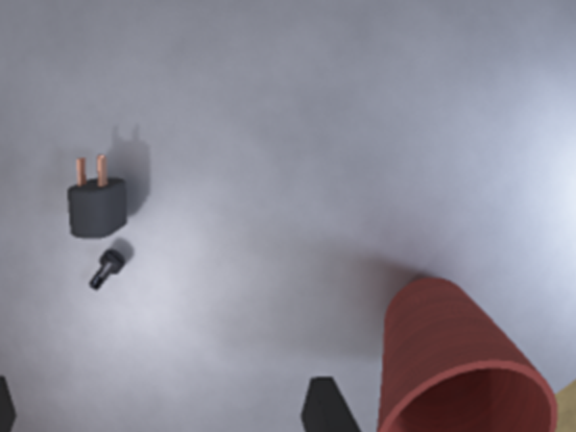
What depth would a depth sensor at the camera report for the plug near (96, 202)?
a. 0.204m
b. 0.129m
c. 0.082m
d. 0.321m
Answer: a.
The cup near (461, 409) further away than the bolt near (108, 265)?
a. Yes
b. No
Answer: b.
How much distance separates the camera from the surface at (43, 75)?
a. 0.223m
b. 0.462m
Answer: a.
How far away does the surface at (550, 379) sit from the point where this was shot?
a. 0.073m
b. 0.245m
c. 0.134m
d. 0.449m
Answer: b.
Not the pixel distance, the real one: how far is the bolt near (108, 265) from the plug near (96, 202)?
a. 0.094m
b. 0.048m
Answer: b.
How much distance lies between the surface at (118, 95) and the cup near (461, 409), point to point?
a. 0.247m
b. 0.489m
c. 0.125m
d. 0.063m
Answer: a.
